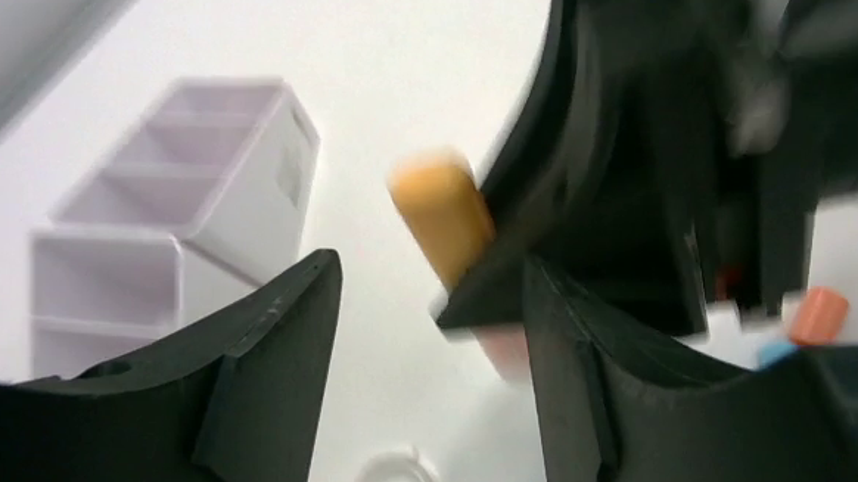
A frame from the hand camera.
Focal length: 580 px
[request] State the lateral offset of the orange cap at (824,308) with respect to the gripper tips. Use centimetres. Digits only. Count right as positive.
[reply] +24.1
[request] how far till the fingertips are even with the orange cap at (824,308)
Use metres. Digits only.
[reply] 0.091
